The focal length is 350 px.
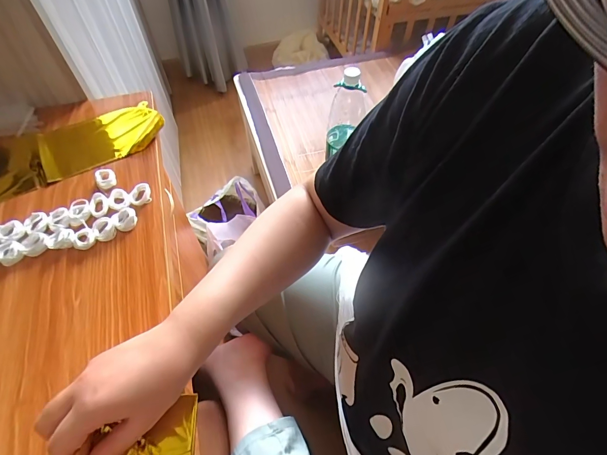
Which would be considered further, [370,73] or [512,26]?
[370,73]

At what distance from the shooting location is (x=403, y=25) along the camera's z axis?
126.6 cm

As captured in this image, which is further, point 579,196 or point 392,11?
point 392,11

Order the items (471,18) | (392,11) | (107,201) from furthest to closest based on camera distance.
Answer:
(392,11)
(107,201)
(471,18)

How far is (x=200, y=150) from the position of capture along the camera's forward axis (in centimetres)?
161.7

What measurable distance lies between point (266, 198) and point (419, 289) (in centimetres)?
141.3

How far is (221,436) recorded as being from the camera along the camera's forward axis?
55.5cm

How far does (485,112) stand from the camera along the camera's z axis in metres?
0.229

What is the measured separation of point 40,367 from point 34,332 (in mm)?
41

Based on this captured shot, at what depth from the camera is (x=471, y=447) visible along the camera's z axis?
0.786ft

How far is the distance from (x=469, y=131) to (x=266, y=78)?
43.25 inches

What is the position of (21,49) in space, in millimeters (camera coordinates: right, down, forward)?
(-422, -267, 525)

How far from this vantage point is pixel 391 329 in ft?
0.952

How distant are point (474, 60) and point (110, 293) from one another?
0.411m

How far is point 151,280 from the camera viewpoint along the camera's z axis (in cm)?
40.6

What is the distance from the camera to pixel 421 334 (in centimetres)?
26.9

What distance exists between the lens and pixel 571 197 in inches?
7.45

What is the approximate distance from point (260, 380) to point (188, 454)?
1.084 ft

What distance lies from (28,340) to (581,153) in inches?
19.34

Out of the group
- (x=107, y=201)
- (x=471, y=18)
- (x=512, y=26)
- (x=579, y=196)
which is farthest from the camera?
(x=107, y=201)

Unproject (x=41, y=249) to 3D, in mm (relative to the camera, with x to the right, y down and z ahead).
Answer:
(-317, 27, 425)

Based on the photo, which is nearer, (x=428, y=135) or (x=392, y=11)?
(x=428, y=135)

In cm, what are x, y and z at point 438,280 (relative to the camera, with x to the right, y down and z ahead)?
(9.7, 3.8, 25.2)
